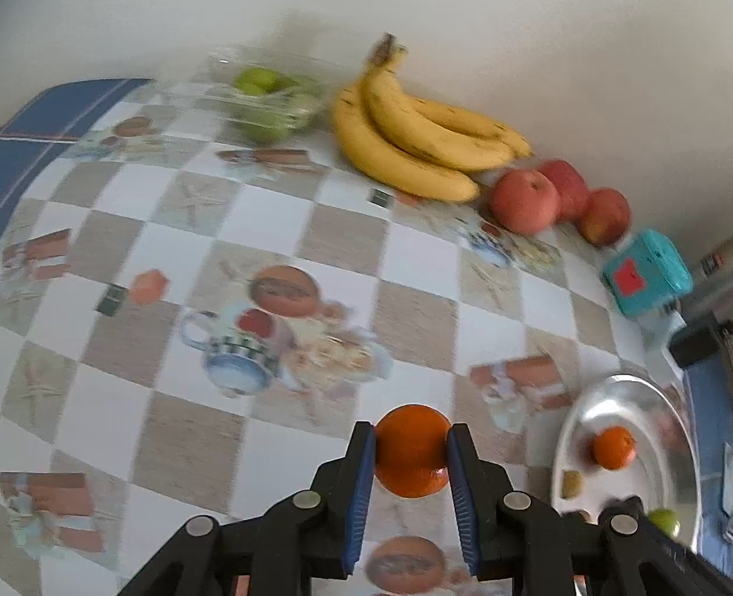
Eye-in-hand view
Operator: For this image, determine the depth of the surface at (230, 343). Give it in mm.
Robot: 226 mm
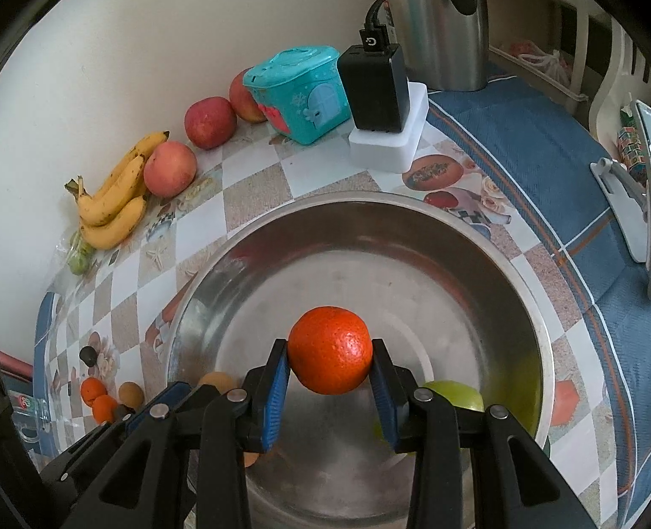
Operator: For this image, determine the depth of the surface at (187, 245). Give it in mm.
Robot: 234 mm
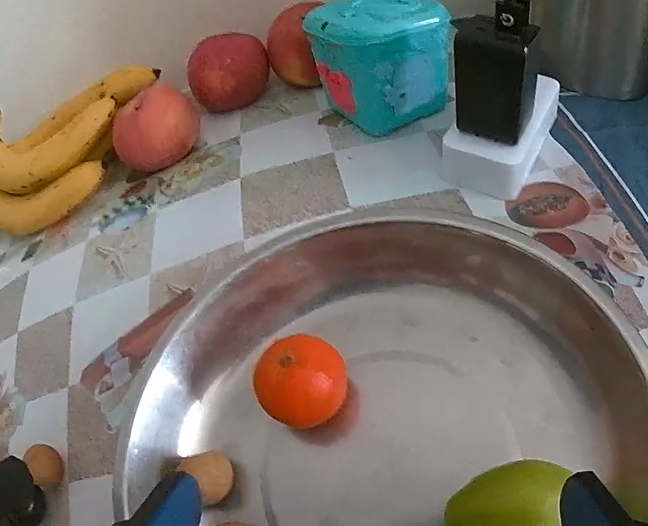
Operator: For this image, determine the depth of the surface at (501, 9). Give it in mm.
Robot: 177 mm
